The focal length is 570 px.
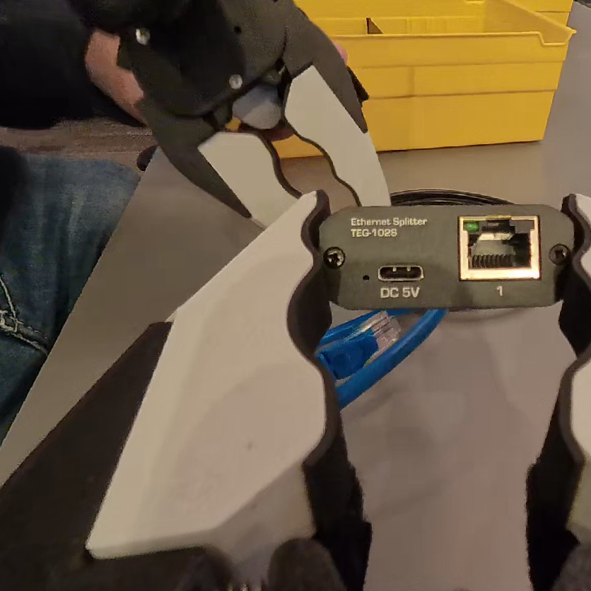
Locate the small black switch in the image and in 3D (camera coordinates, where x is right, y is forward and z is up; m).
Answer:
[440,258], at (0.030, 0.112, 0.007)

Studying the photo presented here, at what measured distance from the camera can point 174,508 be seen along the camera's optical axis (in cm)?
7.2

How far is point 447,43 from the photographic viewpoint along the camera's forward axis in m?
0.428

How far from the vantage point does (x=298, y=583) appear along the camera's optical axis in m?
0.061

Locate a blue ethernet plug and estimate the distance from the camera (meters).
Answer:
(355,339), 0.217 meters

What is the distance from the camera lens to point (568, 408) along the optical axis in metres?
0.071

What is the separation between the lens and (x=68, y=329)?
341mm

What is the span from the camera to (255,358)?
0.089 metres

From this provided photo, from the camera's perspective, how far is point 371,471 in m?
0.240
